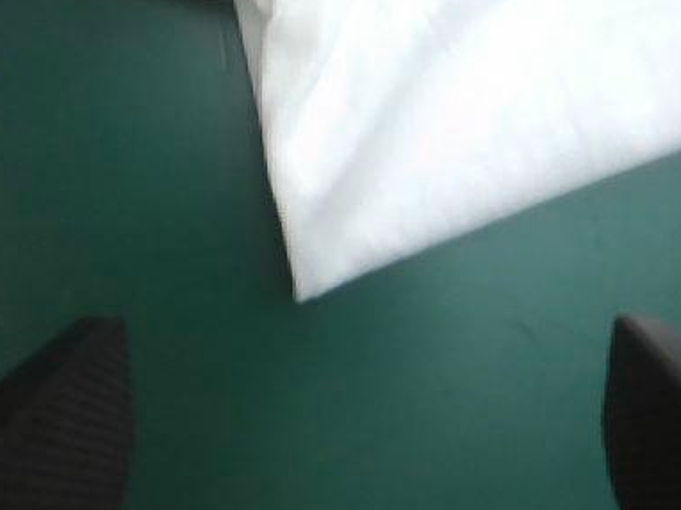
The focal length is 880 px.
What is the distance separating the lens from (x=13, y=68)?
20.1cm

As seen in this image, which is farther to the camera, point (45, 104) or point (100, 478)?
point (45, 104)

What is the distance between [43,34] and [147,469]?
105mm

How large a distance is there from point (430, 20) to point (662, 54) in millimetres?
59

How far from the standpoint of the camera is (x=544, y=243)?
0.222 meters

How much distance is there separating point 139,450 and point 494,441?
86 mm

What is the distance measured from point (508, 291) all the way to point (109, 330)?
13.1 centimetres

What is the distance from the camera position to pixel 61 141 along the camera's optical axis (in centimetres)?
20.5

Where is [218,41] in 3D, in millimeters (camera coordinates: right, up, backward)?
(-29, 50, -205)

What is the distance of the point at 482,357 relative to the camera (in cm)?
22.5

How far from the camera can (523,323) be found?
22.4cm

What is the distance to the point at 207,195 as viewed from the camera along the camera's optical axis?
0.690 feet

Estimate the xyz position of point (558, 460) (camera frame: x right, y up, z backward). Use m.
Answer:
(0.055, -0.052, -0.231)

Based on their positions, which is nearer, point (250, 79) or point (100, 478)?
point (100, 478)

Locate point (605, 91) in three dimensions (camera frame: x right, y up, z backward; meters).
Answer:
(0.065, 0.040, -0.213)

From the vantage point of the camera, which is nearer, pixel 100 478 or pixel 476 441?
pixel 100 478

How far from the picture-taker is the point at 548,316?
0.737 feet

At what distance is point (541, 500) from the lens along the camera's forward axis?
0.231 meters

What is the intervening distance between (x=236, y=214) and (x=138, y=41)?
0.153ft

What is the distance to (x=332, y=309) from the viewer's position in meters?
0.218
